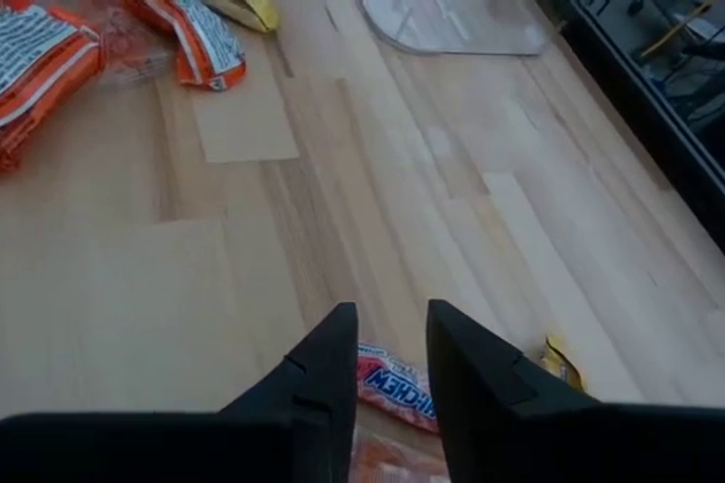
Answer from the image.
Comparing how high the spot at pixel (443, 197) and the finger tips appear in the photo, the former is higher.
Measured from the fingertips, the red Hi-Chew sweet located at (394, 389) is 53 mm away.
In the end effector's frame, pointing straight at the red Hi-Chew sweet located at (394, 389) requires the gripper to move down.
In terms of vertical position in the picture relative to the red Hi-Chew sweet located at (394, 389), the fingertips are further up.
